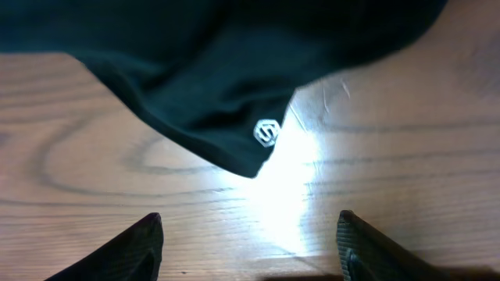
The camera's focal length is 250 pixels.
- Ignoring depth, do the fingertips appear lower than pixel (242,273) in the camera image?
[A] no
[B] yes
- A
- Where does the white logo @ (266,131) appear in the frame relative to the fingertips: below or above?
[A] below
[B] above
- B
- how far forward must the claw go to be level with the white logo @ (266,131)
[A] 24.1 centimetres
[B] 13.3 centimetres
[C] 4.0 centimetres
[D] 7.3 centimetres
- D
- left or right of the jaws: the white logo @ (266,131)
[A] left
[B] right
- B
